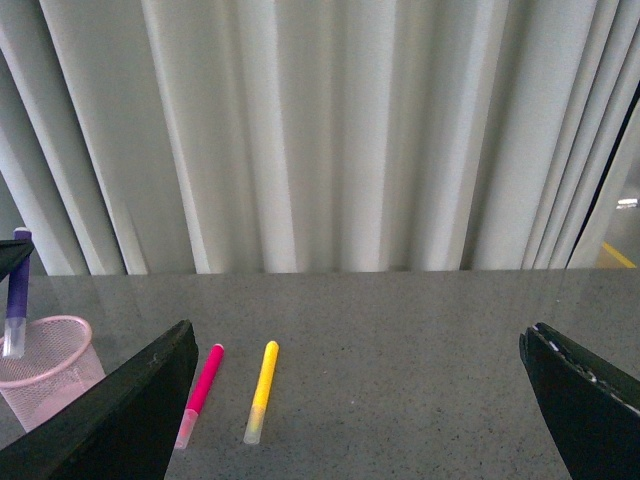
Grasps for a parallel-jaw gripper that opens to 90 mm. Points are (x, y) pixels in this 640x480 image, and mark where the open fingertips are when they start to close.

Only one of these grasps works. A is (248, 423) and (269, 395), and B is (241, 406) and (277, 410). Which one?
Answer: B

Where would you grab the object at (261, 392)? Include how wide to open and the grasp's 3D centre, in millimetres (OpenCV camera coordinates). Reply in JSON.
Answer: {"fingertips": [[249, 387], [281, 389]], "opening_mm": 36, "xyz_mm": [-62, 161, 446]}

